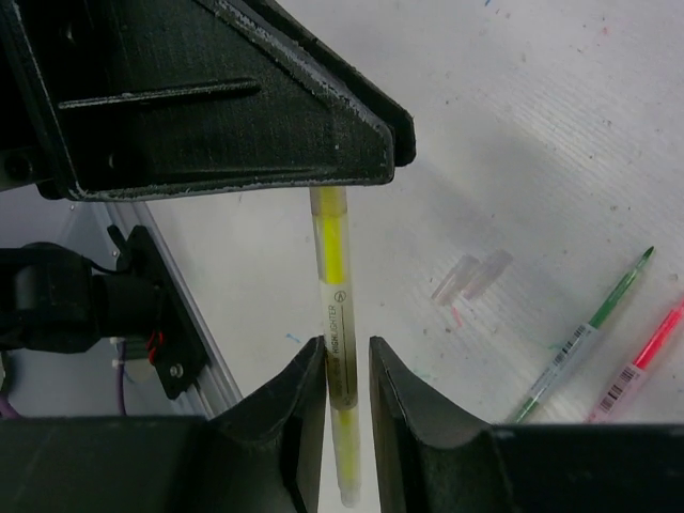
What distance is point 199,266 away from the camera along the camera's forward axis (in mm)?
422

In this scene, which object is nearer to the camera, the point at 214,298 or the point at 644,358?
the point at 644,358

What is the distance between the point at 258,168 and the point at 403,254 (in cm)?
18.7

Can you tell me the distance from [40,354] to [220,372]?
0.486 metres

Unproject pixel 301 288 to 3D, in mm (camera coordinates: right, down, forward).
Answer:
(-38, 20, 334)

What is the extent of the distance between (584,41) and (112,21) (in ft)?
0.743

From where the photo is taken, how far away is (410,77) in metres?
0.285

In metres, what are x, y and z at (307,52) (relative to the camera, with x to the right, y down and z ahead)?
(-0.010, -0.049, 0.097)

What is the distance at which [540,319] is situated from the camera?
22.5 centimetres

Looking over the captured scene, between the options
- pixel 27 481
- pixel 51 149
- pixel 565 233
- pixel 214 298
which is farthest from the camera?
pixel 214 298

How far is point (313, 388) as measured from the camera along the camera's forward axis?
93 millimetres

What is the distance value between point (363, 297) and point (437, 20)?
19.2cm

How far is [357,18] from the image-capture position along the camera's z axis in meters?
0.317

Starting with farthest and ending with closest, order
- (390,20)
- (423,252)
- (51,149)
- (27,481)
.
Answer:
(390,20) > (423,252) > (51,149) > (27,481)

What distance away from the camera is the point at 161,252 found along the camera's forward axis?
0.459 m

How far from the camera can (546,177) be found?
0.228 meters

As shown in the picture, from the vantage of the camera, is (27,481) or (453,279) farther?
(453,279)

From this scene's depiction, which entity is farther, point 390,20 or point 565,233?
point 390,20

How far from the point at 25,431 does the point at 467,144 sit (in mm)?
259

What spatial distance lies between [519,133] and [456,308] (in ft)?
0.354

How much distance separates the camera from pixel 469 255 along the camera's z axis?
0.251 metres

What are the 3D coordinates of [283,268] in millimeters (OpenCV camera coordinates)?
(-55, 5, 348)

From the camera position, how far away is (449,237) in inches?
10.26
